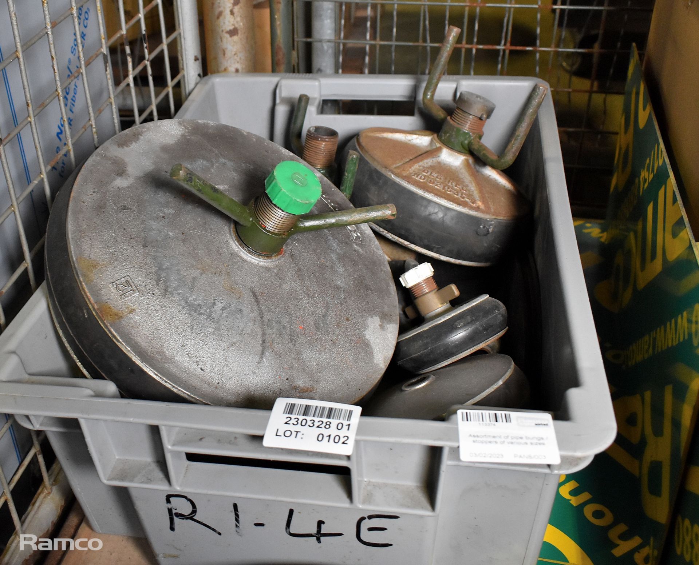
Depth estimate for the threaded bolt at pixel [273, 215], please. 713mm
Distance of the copper coloured pipe fitting at pixel [320, 147] from camera < 1400mm? True or false? true
So which is further, the large round metal plate or the surface at [594, 432]? the large round metal plate
Of the green bent metal rod at pixel [285, 200] and the surface at [478, 180], which has the smaller depth? the green bent metal rod at pixel [285, 200]
If you measured from the camera, would the surface at [93, 309] or the surface at [659, 115] be closer? the surface at [93, 309]
